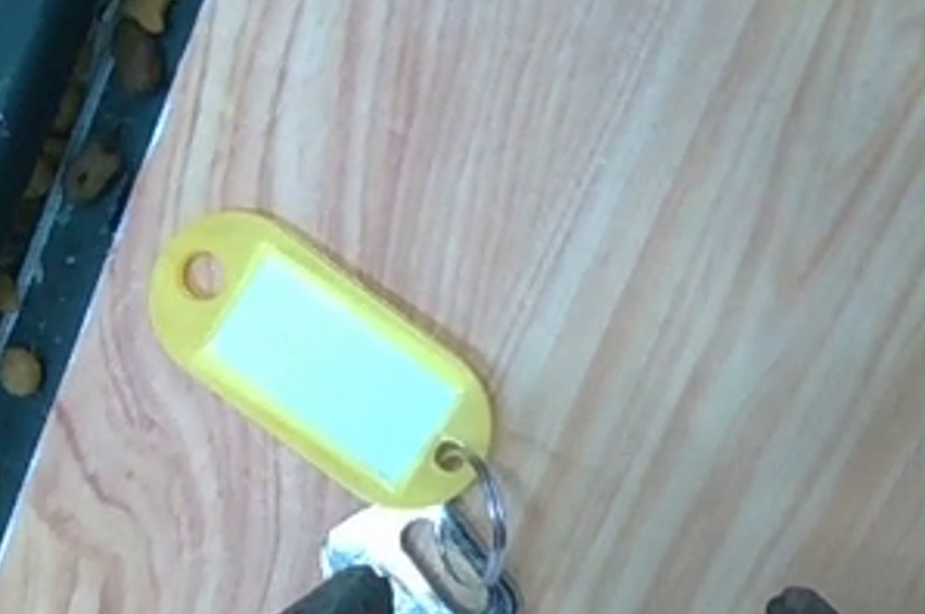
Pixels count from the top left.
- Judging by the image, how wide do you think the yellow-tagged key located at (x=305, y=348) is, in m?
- Approximately 0.022 meters.
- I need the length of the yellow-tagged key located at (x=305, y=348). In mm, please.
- 49 millimeters end to end.
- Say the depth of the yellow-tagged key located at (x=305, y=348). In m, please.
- Depth: 0.170 meters.
